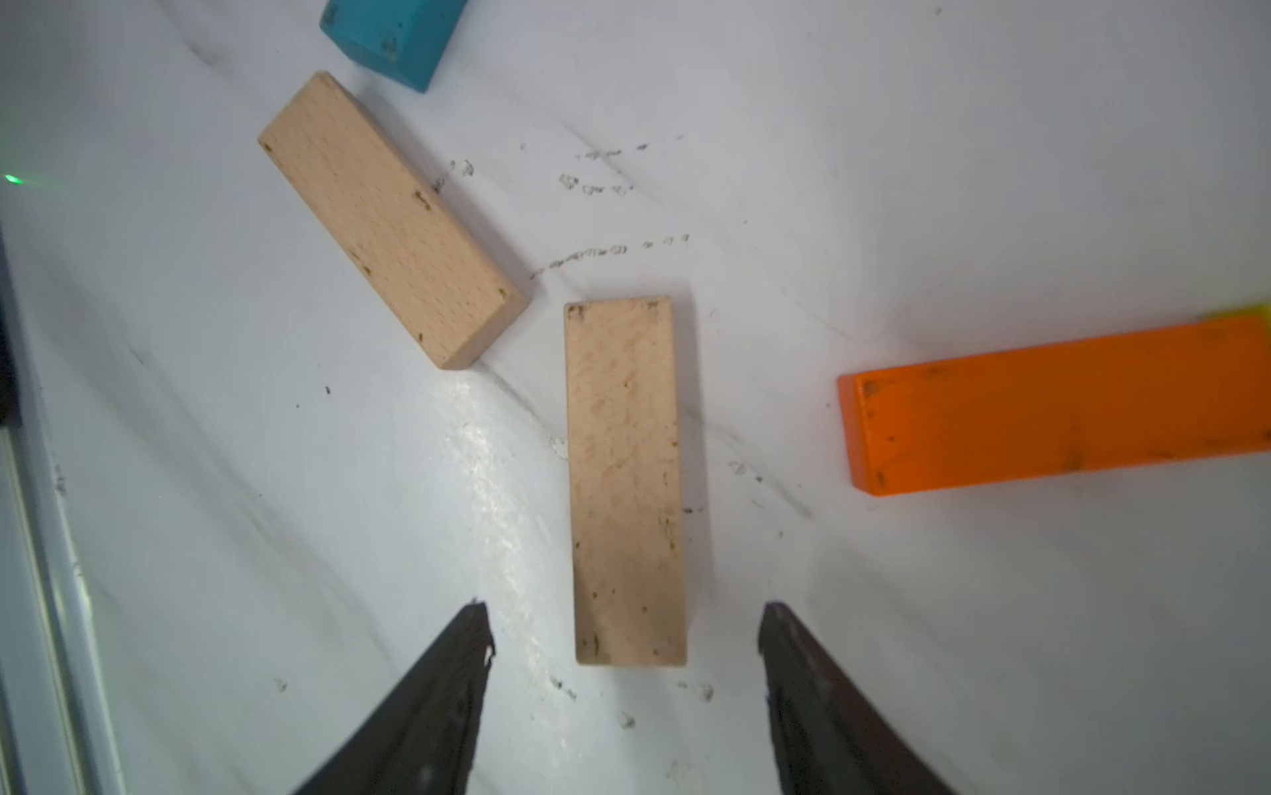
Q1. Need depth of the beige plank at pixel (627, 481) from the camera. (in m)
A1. That's 0.116 metres.

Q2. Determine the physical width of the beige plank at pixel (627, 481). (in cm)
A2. Maybe 2.9 centimetres.

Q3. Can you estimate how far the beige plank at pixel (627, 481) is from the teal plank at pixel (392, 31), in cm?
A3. Around 13.5 centimetres, point to point.

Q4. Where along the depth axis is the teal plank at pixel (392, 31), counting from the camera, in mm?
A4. It's 126 millimetres away.

